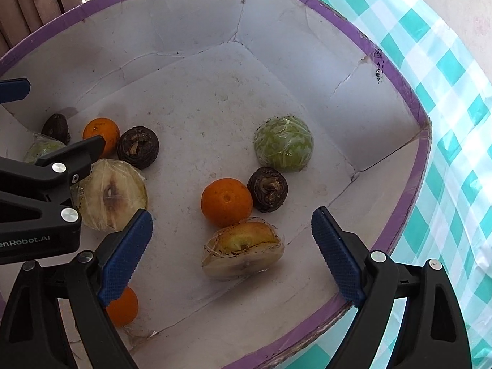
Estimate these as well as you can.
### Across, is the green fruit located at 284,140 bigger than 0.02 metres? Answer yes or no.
yes

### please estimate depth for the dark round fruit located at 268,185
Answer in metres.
0.187 metres

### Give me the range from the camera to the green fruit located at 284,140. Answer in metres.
0.195 metres

